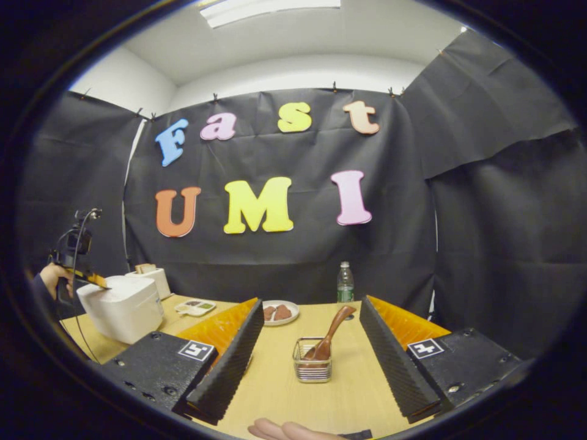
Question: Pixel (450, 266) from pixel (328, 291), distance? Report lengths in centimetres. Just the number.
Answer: 62.7

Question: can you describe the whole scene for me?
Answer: a light wooden table stands in front of black cloth hung around the walls, with big colourful letters spelling "fast umi" on it. on the table are a wire basket with a brown utensil, a plate with brown items, a bottle and a white container. black and orange gripper jaws reach in from the bottom, and a hand is holding another device on the left.

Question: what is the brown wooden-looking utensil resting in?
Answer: a small wire basket

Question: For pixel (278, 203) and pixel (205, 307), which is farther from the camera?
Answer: pixel (278, 203)

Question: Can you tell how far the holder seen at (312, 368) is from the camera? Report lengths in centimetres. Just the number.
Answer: 27.3

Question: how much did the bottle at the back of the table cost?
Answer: can't tell from the photo

